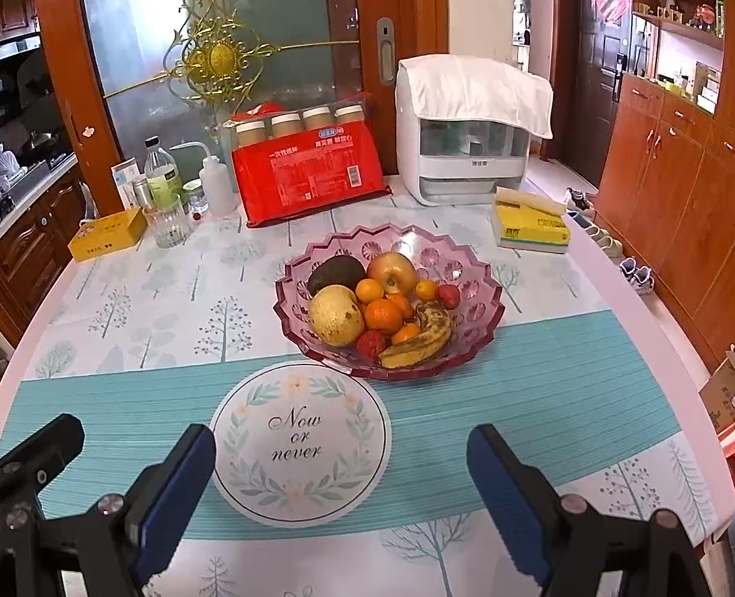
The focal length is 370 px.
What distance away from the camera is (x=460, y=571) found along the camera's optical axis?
0.26m

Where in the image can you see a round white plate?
[301,443]

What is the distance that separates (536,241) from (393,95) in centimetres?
44.0

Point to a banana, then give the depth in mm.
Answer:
(430,345), 391 mm

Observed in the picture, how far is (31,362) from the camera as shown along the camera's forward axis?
434 mm

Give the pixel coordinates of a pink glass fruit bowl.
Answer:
(472,281)

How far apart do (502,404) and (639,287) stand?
1754mm

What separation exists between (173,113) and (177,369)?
0.62 meters

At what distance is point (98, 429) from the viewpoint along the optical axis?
358mm

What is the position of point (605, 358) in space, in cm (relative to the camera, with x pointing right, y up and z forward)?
(33.5, -7.6, 43.2)

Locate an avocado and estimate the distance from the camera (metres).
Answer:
(337, 273), 0.456 metres

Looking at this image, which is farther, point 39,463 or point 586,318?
point 586,318

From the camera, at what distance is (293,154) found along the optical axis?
635 mm

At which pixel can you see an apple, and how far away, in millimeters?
(392,272), 469 millimeters

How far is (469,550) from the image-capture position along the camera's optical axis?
274mm

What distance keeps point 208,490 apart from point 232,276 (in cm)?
35.2

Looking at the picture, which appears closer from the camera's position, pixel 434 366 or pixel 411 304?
pixel 434 366

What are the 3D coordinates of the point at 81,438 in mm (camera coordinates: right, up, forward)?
(-120, -57, 112)

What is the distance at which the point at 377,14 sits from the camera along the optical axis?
1.974ft

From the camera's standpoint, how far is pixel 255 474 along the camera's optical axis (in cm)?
33.4

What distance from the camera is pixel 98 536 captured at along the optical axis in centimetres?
5.5

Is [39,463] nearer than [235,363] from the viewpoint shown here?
Yes

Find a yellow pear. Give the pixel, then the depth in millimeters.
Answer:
[335,315], 395 millimeters
